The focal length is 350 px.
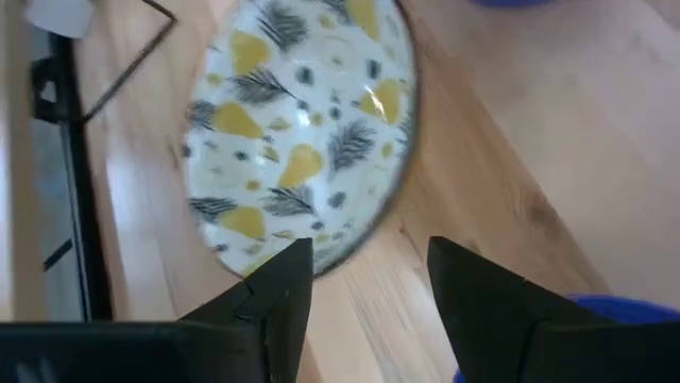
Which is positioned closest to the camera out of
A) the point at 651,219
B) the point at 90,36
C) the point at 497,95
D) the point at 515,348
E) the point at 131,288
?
the point at 515,348

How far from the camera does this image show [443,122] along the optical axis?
0.216 m

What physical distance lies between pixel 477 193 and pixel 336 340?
133mm

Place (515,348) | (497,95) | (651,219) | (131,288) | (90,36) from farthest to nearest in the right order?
(90,36)
(131,288)
(497,95)
(651,219)
(515,348)

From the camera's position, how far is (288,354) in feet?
0.253

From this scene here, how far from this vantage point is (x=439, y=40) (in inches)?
8.90

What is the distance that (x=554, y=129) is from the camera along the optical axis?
0.610 ft

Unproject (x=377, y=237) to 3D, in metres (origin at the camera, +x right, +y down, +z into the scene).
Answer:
(0.023, 0.028, 0.227)

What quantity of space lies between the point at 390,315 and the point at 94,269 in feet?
1.114

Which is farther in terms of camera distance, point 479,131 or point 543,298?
point 479,131

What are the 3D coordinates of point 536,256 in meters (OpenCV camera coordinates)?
(0.103, 0.033, 0.182)

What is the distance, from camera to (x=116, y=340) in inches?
1.38

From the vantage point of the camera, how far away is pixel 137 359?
0.036m

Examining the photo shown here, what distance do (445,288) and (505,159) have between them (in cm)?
13.0

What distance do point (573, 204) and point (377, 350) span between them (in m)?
0.140

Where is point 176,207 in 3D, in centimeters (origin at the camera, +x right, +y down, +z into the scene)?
(-16.1, 1.3, 33.4)

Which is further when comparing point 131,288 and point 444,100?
point 131,288

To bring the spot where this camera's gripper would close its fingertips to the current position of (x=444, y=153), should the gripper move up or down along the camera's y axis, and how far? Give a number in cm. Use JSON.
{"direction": "up", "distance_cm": 4.4}

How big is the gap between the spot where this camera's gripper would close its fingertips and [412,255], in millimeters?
112

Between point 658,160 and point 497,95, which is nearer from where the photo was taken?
point 658,160

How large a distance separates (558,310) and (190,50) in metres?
0.398

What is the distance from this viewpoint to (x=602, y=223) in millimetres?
169

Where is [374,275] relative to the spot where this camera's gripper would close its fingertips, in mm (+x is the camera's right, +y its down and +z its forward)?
(11, 33, 115)

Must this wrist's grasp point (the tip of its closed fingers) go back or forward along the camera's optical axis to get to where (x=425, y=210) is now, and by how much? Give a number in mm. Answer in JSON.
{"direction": "forward", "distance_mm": 105}

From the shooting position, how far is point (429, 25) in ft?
0.757

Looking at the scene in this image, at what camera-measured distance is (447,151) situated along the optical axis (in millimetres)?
213

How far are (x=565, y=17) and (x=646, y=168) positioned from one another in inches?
3.67
